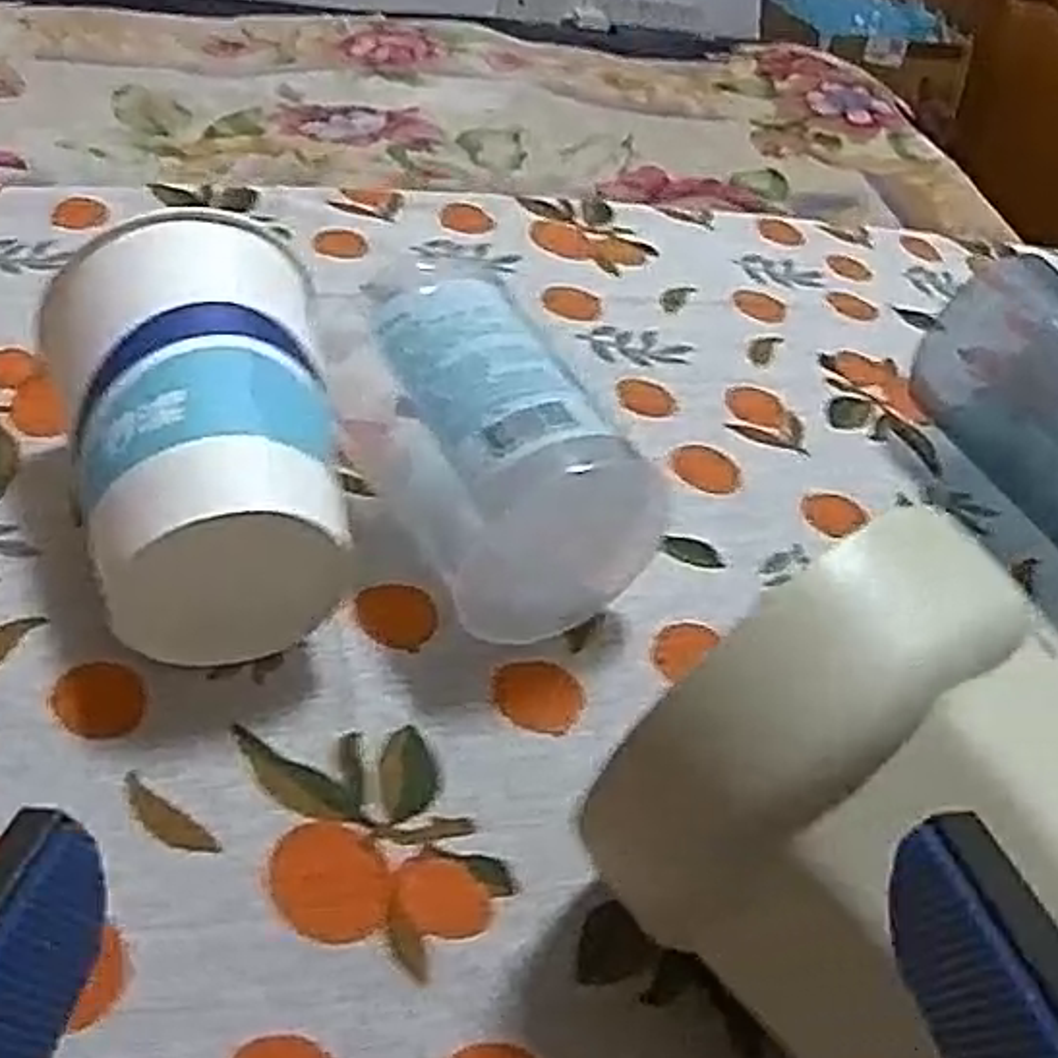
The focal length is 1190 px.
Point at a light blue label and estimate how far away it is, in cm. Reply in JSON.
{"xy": [205, 389], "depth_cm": 23.5}
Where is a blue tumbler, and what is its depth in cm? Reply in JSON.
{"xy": [1033, 382], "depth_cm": 32.4}
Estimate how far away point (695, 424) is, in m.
0.359
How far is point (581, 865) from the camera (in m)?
0.233
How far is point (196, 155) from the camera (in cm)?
103.6
